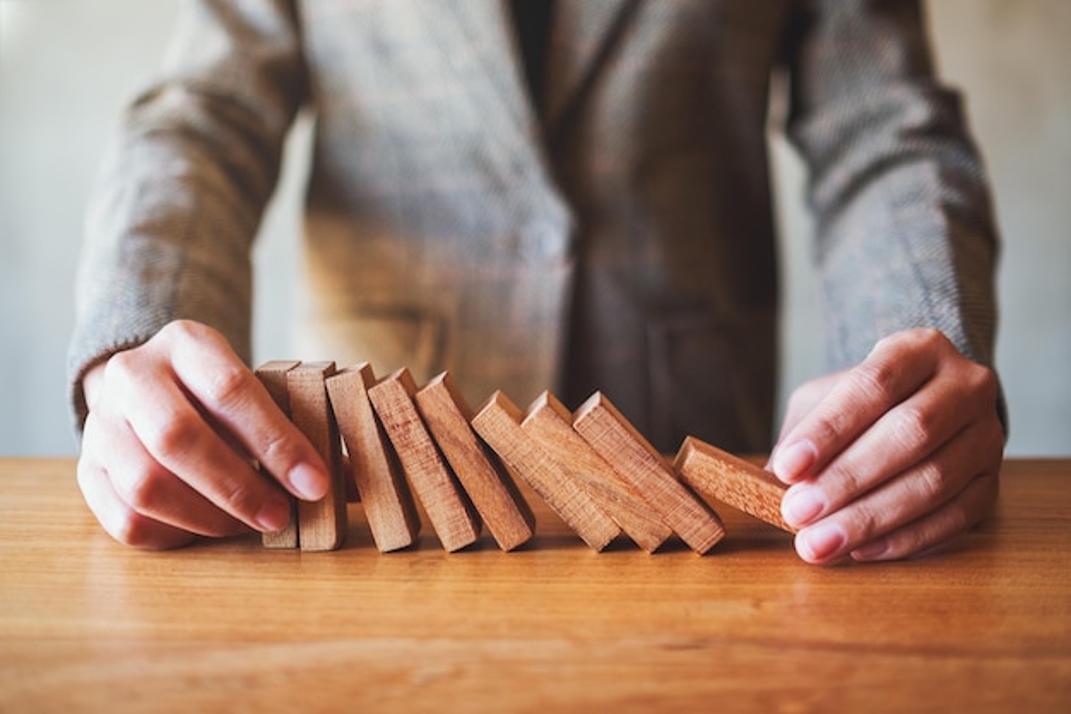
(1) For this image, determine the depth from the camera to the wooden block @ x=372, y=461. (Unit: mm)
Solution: 614 millimeters
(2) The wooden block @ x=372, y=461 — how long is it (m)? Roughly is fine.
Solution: 0.07 meters
